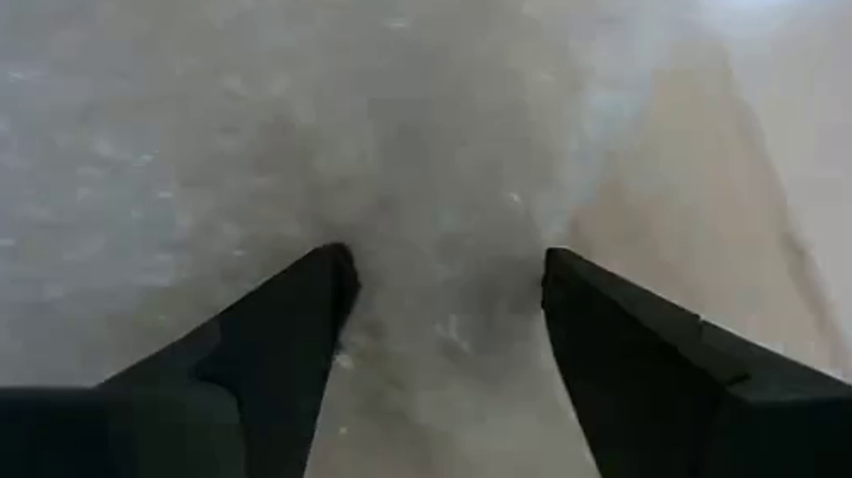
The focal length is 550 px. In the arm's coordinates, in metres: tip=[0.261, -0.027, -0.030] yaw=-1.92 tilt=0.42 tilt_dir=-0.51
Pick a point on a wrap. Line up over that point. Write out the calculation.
Wrap: pixel (422, 134)
Where the gripper would land: (458, 280)
Offset right in the picture ≈ -0.008 m
Offset up in the picture ≈ 0.028 m
Picture right, in the arm's axes = (cos(yaw), sin(yaw)) = (cos(-1.92), sin(-1.92)) = (-0.342, -0.940)
Picture up, in the arm's axes = (-sin(yaw), cos(yaw)) = (0.940, -0.342)
Move = offset right · picture right + offset up · picture up = -0.008 · (-0.342, -0.940) + 0.028 · (0.940, -0.342) = (0.029, -0.002) m
Goal = tip + move = (0.261, -0.027) + (0.029, -0.002) = (0.290, -0.029) m
Distance to move = √(0.029² + (-0.002)²) = 0.029 m
Lined up before moving (within 0.02 m)? 0.029 ≥ 0.02, so no
